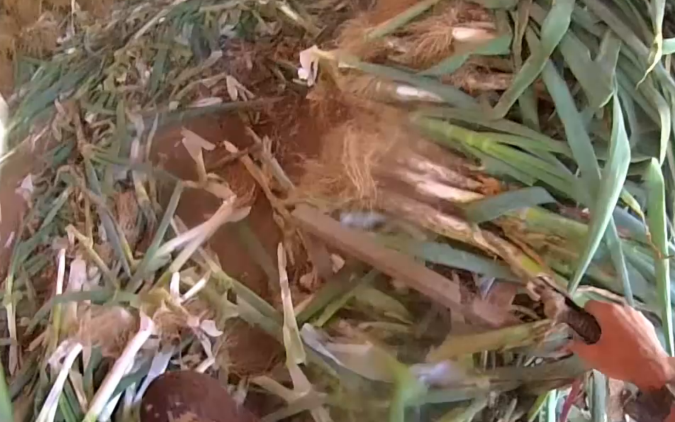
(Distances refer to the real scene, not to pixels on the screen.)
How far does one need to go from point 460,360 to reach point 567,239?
0.398 m

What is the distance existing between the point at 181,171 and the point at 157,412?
0.920 metres

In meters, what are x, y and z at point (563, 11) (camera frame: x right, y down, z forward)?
(0.306, -0.307, 0.523)

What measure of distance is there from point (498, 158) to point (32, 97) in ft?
6.069

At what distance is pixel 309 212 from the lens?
29.23 inches

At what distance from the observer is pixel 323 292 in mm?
952

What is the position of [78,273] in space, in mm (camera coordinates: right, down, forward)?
(-640, 117, 930)

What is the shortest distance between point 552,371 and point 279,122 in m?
0.992

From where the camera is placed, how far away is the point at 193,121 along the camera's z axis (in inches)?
51.26

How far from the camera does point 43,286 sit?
40.50 inches

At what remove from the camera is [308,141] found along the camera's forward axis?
1220 millimetres

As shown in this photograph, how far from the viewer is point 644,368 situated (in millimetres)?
340

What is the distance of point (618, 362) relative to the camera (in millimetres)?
364

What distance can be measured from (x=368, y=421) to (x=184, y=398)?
0.507 m

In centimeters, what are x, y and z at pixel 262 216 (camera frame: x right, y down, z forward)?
(-18.9, 1.0, 110.0)

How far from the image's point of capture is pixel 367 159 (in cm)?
69.4

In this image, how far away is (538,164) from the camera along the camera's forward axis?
619 mm
